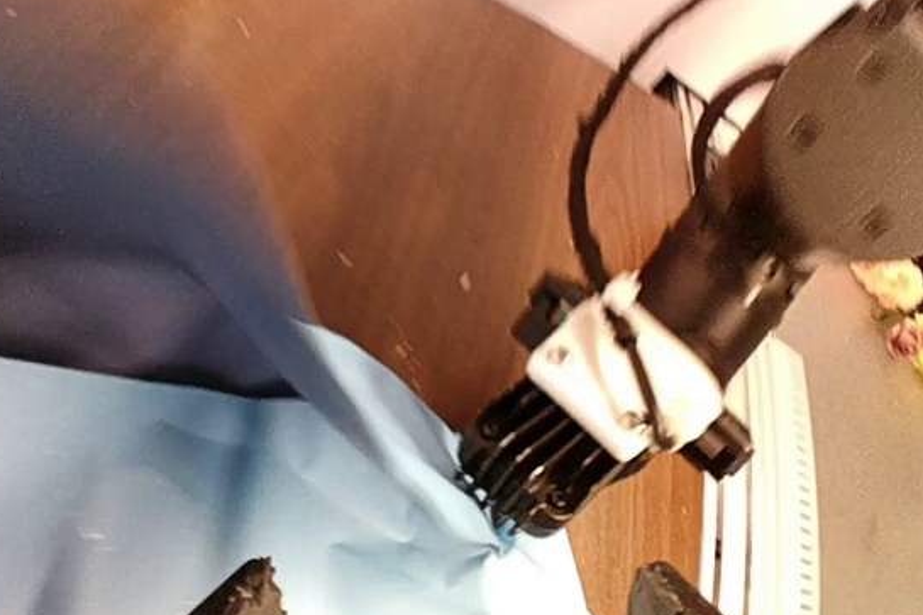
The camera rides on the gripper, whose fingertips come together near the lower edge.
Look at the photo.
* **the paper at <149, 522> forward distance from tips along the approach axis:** 7.3 centimeters
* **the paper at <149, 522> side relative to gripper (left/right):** left
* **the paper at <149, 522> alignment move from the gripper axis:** left by 12.0 centimeters, down by 7.1 centimeters
